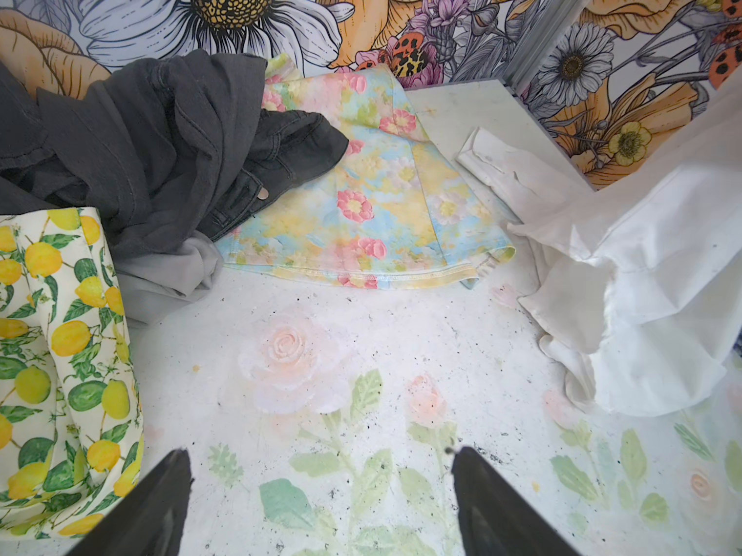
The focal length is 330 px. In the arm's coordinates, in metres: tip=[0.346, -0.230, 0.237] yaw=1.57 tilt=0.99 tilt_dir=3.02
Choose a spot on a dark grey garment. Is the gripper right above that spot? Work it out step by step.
Dark grey garment: at (167, 151)
Where the gripper would land: (276, 479)
Error right in the picture: about -0.142 m
Error up in the picture: about 0.300 m
Picture right, in the arm's axes = (cos(yaw), sin(yaw)) = (cos(1.57), sin(1.57)) = (0.001, 1.000)
Picture up, in the arm's axes = (-sin(yaw), cos(yaw)) = (-1.000, 0.001)
Move = error right * picture right + error up * picture up = -0.142 * (0.001, 1.000) + 0.300 * (-1.000, 0.001) = (-0.300, -0.142) m
Target = tip + move = (0.346, -0.230) + (-0.300, -0.142) = (0.046, -0.372) m
Length of the move = sqrt((-0.300)^2 + (-0.142)^2) = 0.332 m
Lined up (within 0.02 m)? 0.332 >= 0.02, so no
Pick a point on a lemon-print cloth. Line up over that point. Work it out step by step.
Lemon-print cloth: at (5, 423)
Where the gripper would land: (276, 479)
Error right in the picture: about -0.174 m
Error up in the picture: about 0.030 m
Picture right, in the arm's axes = (cos(yaw), sin(yaw)) = (cos(1.57), sin(1.57)) = (0.001, 1.000)
Picture up, in the arm's axes = (-sin(yaw), cos(yaw)) = (-1.000, 0.001)
Move = error right * picture right + error up * picture up = -0.174 * (0.001, 1.000) + 0.030 * (-1.000, 0.001) = (-0.030, -0.174) m
Target = tip + move = (0.346, -0.230) + (-0.030, -0.174) = (0.316, -0.404) m
Length of the move = sqrt((-0.030)^2 + (-0.174)^2) = 0.177 m
Lined up to begin with (within 0.02 m)? 0.177 >= 0.02, so no
